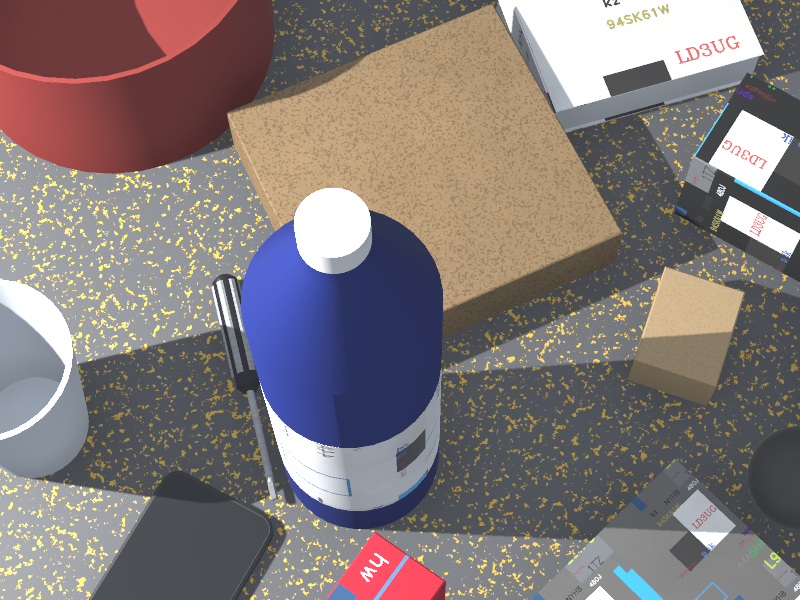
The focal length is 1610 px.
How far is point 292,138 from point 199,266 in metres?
0.095

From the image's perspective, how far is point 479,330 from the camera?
94.1 cm

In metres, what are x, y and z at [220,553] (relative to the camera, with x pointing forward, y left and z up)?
(0.885, 0.099, -0.139)

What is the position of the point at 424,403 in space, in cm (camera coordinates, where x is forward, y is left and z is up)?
(75.0, -1.1, -4.8)

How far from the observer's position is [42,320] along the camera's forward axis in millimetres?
857

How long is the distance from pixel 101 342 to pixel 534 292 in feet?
0.835

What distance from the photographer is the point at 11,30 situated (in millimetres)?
1017

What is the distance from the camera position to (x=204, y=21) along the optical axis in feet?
3.339

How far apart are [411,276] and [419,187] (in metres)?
0.260

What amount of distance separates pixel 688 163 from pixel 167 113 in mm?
315

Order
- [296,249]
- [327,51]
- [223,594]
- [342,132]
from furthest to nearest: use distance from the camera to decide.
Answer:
[327,51] > [342,132] > [223,594] > [296,249]

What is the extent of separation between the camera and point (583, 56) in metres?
0.973

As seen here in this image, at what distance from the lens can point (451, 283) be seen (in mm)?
905

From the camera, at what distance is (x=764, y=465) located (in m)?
0.861

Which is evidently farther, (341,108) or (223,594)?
(341,108)

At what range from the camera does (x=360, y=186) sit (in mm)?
929

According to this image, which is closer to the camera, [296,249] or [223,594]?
[296,249]
